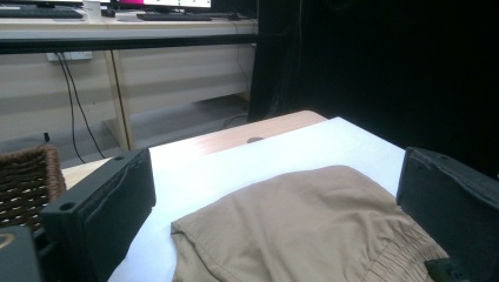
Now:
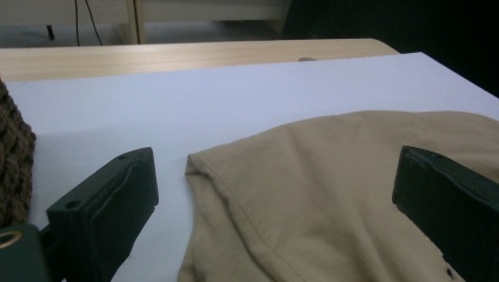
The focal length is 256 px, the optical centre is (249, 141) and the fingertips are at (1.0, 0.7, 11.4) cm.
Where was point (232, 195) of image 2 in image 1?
[196, 240]
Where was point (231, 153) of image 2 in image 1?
[195, 217]
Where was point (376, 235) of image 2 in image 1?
[275, 248]
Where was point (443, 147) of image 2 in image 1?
[324, 189]
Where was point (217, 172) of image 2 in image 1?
[187, 229]
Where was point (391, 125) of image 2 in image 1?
[299, 180]
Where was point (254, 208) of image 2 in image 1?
[209, 246]
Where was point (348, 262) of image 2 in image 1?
[260, 265]
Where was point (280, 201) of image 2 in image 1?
[225, 240]
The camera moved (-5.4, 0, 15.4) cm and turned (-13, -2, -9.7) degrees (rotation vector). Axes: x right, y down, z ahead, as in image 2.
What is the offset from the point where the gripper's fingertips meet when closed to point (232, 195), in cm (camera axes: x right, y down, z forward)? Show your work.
Same point in image 1: (196, 240)
Lens distortion: small
With the camera's turn undone = (196, 240) rotated by (13, 2, 9.7) degrees = (198, 169)
Parallax in x = 198 - 232 = -34 px
Pixels from centre = 198 - 249 = -51 px
Depth = (focal length * move right - pixels from centre * move ahead) / parallax = (256 * (-5.4) - (-51) * 15.4) / (-34) = (-1382.4 - (-785.4)) / (-34) = -597 / (-34) = 17.6 cm
Right of the camera = (x - centre x) * depth / focal length = (232 - 249) * 17.6 / 256 = -1.2 cm
Down from the camera = (y - centre y) * depth / focal length = (195 - 141) * 17.6 / 256 = 3.7 cm
From the fingertips = (right, down, depth) - fingertips = (-1.2, 3.7, 17.6) - (1.0, 0.7, 11.4) = (-2.2, 3.0, 6.2) cm
Between the fingers? no
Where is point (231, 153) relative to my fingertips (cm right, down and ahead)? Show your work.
Same point in image 1: (195, 217)
Lens distortion: small
With the camera's turn undone = (195, 217) rotated by (13, 2, 9.7) degrees = (199, 148)
Parallax in x = 199 - 231 = -32 px
Pixels from centre = 199 - 249 = -50 px
Depth = (focal length * move right - pixels from centre * move ahead) / parallax = (256 * (-5.4) - (-50) * 15.4) / (-32) = (-1382.4 - (-770)) / (-32) = -612.4 / (-32) = 19.1 cm
Right of the camera = (x - centre x) * depth / focal length = (231 - 249) * 19.1 / 256 = -1.3 cm
Down from the camera = (y - centre y) * depth / focal length = (153 - 141) * 19.1 / 256 = 0.9 cm
From the fingertips = (right, down, depth) - fingertips = (-1.3, 0.9, 19.1) - (1.0, 0.7, 11.4) = (-2.3, 0.2, 7.7) cm
Between the fingers? no
